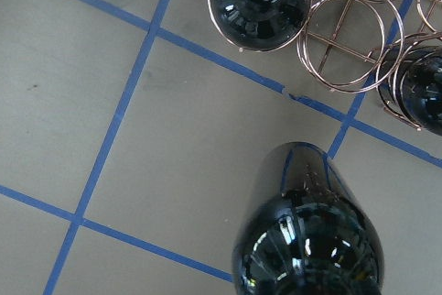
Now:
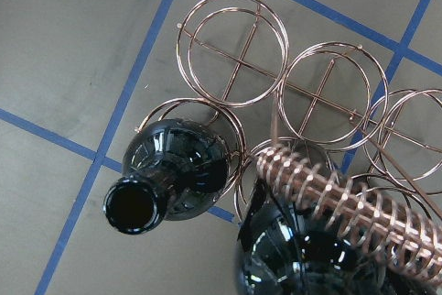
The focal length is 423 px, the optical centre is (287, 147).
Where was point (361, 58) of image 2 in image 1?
out of view
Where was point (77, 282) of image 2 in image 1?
[134, 154]
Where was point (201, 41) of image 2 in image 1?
out of view
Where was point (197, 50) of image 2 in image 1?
out of view
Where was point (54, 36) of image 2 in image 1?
out of view
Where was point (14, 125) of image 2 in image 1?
out of view
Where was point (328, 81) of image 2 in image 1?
out of view
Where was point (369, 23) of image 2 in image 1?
out of view
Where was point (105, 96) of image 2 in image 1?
out of view
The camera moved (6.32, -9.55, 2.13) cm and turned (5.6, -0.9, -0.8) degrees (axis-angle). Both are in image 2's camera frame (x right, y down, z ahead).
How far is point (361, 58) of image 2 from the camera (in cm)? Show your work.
Same point in image 1: out of view, so can't triangulate
Depth by eye ~ 43.8 cm
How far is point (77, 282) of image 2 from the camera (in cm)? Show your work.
Same point in image 1: (134, 154)
Lens distortion: small
Corrected for the turn = (134, 154) rotated by (-5.6, 0.9, 0.8) degrees = (140, 193)
Parallax in y = 193 - 282 = -89 px
Pixels from centre = 193 - 147 = 46 px
Depth = (focal length * move down - pixels from centre * move ahead) / parallax = (423 * (-9.55) - 46 * 2.13) / (-89) = (-4039.65 - 97.98) / (-89) = -4137.63 / (-89) = 46.5 cm
